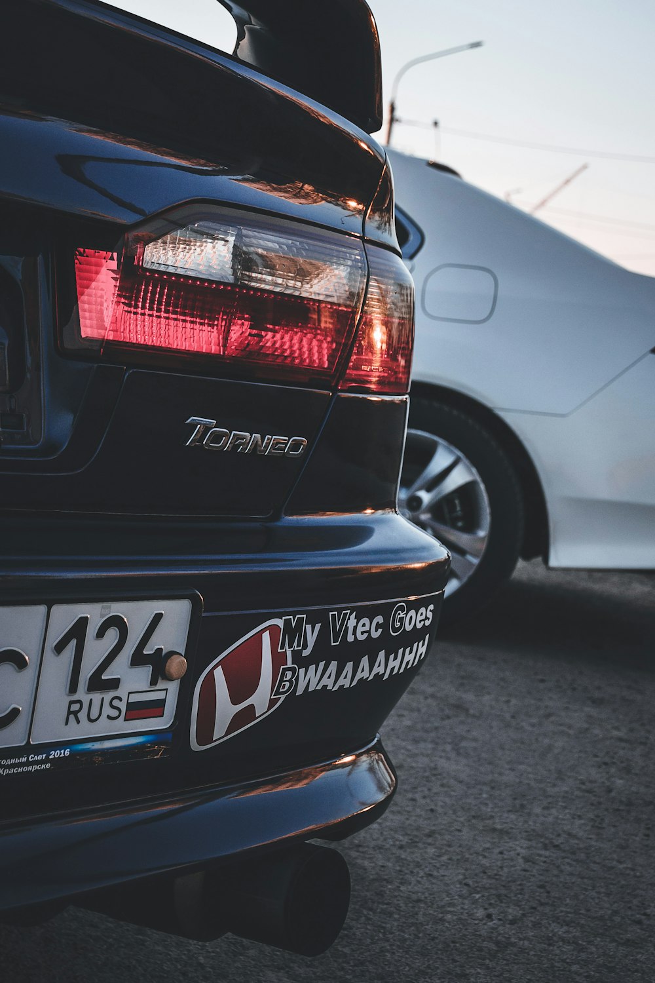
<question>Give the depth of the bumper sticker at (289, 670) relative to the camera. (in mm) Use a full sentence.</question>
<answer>From where the picture was taken, the bumper sticker at (289, 670) is about 1374 mm away.</answer>
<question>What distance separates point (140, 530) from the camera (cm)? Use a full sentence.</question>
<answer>Point (140, 530) appears at a camera distance of 129.0 cm.</answer>
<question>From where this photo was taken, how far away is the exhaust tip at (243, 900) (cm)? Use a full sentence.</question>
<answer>In this image, the depth of the exhaust tip at (243, 900) is roughly 138.1 cm.</answer>
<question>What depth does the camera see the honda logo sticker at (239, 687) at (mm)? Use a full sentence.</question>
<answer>The estimated depth of the honda logo sticker at (239, 687) from the camera is 1342 mm.</answer>
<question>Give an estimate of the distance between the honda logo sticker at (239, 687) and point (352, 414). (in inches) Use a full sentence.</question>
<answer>A straight line from the honda logo sticker at (239, 687) to point (352, 414) would be 10.9 in long.</answer>
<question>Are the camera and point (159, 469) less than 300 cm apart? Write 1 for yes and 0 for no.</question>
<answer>1</answer>
